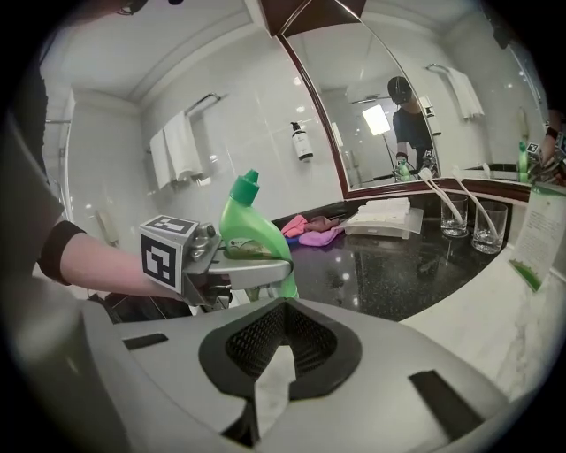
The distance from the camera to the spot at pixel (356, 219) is 41.7 cm.
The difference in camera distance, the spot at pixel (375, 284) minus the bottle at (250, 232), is 5.1 cm.
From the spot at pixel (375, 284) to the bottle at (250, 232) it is 23.8 cm.
